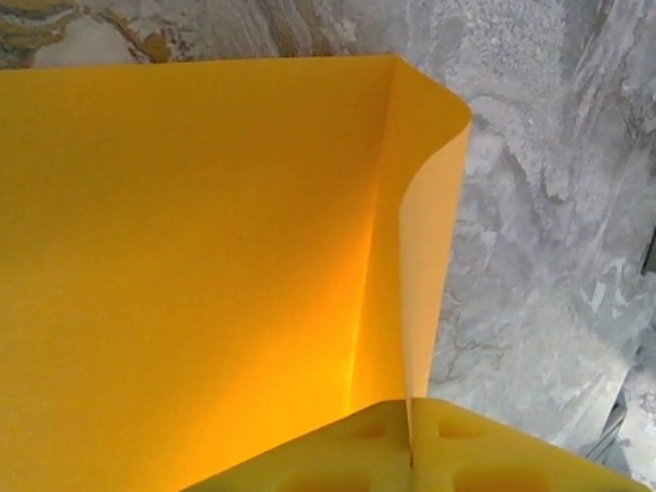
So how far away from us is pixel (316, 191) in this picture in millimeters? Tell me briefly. Roughly 140 mm.
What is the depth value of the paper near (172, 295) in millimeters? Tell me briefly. Roughly 126 mm from the viewpoint.
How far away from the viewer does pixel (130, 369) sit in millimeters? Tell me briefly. The camera is 126 mm from pixel (130, 369).
